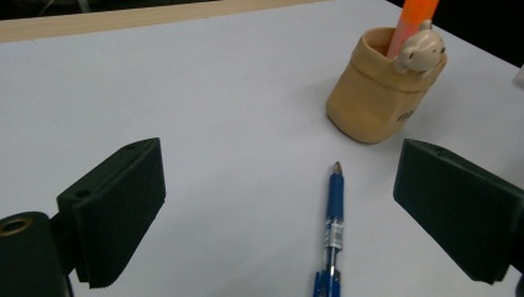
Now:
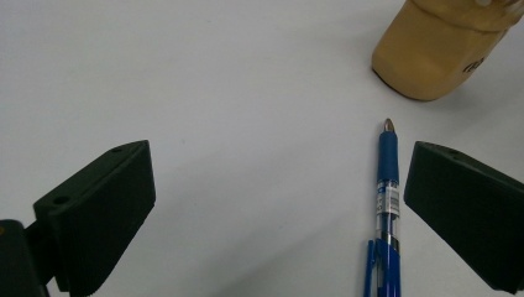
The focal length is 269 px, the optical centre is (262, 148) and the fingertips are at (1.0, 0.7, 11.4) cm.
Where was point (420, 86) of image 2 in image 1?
[365, 131]
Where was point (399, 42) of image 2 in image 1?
[345, 96]
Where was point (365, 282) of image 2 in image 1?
out of view
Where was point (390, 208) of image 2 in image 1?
[334, 242]
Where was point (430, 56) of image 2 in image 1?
[369, 108]
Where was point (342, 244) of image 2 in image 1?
[294, 276]
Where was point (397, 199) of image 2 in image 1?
[340, 235]
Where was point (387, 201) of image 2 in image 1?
[332, 236]
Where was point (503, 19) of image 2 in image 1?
[419, 83]
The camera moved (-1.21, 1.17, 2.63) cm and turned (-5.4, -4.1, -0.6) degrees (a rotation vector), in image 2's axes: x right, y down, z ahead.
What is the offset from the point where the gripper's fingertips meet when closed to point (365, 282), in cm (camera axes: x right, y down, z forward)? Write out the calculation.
In image 1: out of view, so can't triangulate
Depth by eye: about 13.1 cm
Right of the camera = (x - centre x) * depth / focal length = (365 - 262) * 13.1 / 269 = 5.0 cm
Down from the camera = (y - centre y) * depth / focal length = (282 - 148) * 13.1 / 269 = 6.5 cm
Offset = (right, down, depth) - fingertips = (5.0, 6.5, 13.1) - (1.0, 0.7, 11.4) = (4.0, 5.8, 1.7) cm
Would the fingertips close on that exact spot? no
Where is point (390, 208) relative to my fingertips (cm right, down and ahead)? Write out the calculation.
In image 1: (334, 242)
Lens distortion: small
With the camera's turn undone = (334, 242) rotated by (5.4, 4.1, 0.6) degrees = (352, 217)
Shift in x = 352 - 390 = -38 px
Pixels from centre = 352 - 262 = 90 px
Depth = (focal length * move right - pixels from centre * move ahead) / shift = (269 * (-1.21) - 90 * 2.63) / (-38) = (-325.49 - 236.7) / (-38) = -562.19 / (-38) = 14.8 cm
Right of the camera = (x - centre x) * depth / focal length = (390 - 262) * 14.8 / 269 = 7.0 cm
Down from the camera = (y - centre y) * depth / focal length = (208 - 148) * 14.8 / 269 = 3.3 cm
Offset = (right, down, depth) - fingertips = (7.0, 3.3, 14.8) - (1.0, 0.7, 11.4) = (6.0, 2.6, 3.4) cm
Would the fingertips close on that exact spot? no
